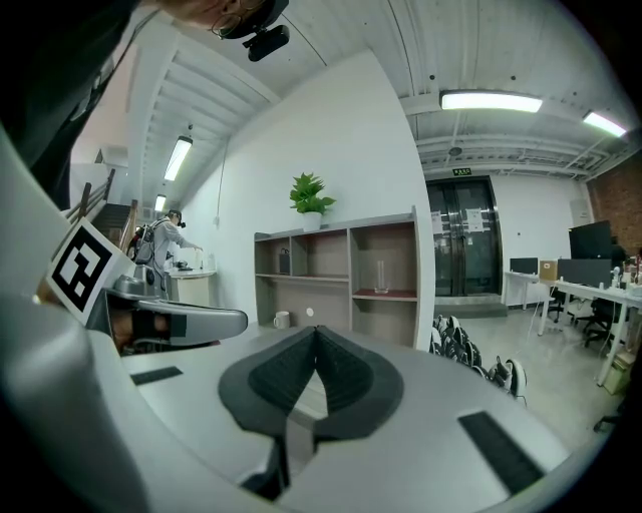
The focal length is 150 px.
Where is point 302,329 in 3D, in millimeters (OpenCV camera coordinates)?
(-13, 55, 103)

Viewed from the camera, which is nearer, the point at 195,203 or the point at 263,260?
the point at 263,260

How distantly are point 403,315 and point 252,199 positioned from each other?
4.228 ft

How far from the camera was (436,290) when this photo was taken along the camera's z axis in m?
2.49

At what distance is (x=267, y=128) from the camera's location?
110.3 cm

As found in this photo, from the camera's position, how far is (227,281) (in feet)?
4.47

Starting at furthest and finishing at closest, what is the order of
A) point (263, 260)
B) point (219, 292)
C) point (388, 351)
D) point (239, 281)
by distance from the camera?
point (219, 292)
point (239, 281)
point (263, 260)
point (388, 351)

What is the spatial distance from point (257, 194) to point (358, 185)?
81.4cm

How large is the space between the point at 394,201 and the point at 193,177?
3588 millimetres

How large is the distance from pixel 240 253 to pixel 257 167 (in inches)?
29.73

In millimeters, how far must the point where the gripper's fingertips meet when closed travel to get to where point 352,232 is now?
538

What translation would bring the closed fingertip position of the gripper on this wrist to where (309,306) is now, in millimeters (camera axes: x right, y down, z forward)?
(-53, 250, 731)

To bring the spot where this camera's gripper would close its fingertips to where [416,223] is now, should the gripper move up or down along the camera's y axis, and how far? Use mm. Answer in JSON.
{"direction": "up", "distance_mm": 154}

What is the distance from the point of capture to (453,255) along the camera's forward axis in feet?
7.71

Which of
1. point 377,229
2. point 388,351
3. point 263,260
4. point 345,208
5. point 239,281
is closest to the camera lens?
point 388,351

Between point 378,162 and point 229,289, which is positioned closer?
point 378,162

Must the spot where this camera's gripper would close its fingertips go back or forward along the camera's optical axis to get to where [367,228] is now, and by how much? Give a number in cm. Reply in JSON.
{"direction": "forward", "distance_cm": 48.3}

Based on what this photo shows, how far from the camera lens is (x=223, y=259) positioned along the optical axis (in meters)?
1.41

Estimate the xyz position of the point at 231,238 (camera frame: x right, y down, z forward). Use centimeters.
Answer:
(-84.5, -13.7, 131.8)

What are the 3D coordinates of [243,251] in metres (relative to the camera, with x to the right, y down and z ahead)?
(-0.647, -0.012, 1.196)

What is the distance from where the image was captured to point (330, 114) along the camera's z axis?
77.0 cm

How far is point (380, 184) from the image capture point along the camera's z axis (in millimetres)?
636

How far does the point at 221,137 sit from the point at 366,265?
2451 millimetres

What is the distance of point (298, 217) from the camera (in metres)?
0.88

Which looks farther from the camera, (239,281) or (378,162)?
(239,281)

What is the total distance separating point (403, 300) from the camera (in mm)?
473

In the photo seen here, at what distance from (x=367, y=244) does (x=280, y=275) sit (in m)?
0.48
